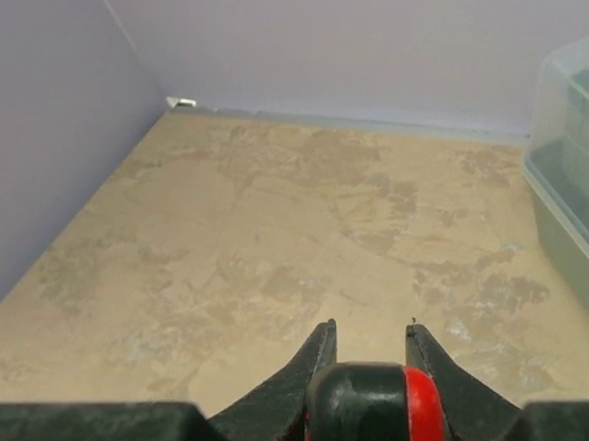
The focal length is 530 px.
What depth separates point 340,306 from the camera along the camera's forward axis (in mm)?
518

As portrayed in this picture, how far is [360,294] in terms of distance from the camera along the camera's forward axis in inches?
20.47

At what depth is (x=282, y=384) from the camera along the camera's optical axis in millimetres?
95

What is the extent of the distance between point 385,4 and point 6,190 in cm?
50.3

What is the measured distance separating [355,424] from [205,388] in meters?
0.465

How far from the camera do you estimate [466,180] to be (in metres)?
0.565

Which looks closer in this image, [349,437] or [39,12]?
[349,437]

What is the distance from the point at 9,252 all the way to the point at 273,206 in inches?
13.22

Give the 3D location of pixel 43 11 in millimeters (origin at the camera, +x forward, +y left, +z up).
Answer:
(714, 304, 258)

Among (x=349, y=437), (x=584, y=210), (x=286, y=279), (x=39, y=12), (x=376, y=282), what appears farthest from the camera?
(x=39, y=12)

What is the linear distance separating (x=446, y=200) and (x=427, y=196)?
0.071 ft

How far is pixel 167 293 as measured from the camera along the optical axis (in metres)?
0.607

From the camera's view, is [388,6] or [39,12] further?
[39,12]

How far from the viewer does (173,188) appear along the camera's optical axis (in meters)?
0.722

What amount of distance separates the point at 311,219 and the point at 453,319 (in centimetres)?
20.7

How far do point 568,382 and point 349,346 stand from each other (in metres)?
0.192

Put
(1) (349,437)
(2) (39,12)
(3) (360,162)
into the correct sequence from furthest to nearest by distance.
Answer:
(2) (39,12) → (3) (360,162) → (1) (349,437)

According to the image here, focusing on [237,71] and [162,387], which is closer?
[162,387]

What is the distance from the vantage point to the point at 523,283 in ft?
1.521

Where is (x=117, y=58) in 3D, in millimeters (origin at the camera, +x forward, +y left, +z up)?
(811, 248, 232)

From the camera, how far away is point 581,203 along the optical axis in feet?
1.168

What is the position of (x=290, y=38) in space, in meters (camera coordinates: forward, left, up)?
(0.670, 0.003, 0.225)

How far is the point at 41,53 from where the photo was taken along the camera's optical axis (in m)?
0.719
